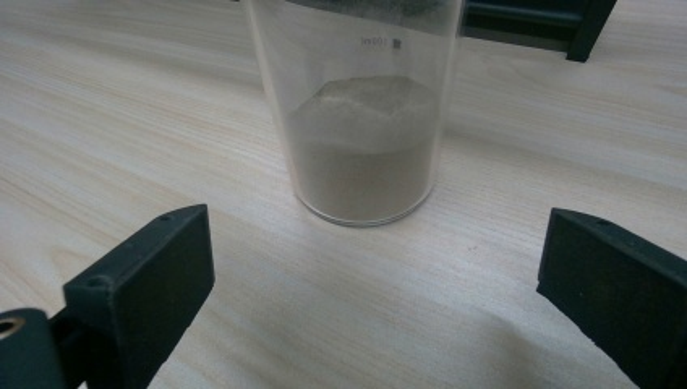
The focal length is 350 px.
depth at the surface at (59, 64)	33.0 centimetres
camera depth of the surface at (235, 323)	15.7 centimetres
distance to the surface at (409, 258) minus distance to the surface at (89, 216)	-3.2 centimetres
